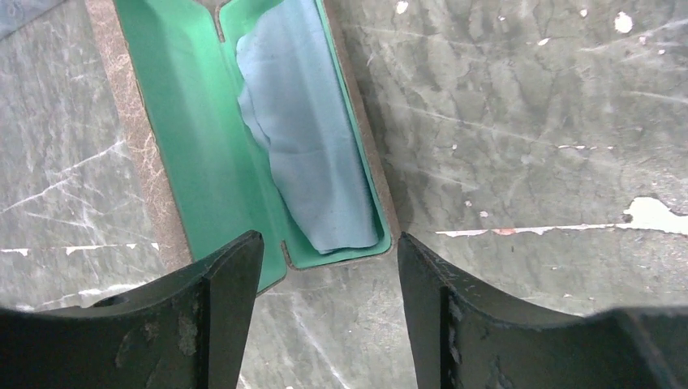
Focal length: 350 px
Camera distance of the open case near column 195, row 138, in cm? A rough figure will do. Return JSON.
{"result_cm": 16}

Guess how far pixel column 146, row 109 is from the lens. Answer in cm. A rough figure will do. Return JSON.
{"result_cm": 14}

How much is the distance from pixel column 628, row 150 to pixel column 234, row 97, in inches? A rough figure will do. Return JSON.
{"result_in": 7}

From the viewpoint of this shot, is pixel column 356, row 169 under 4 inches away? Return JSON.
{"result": false}

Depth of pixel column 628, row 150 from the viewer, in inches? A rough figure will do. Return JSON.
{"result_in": 6}

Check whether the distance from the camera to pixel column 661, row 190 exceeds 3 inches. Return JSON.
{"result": true}

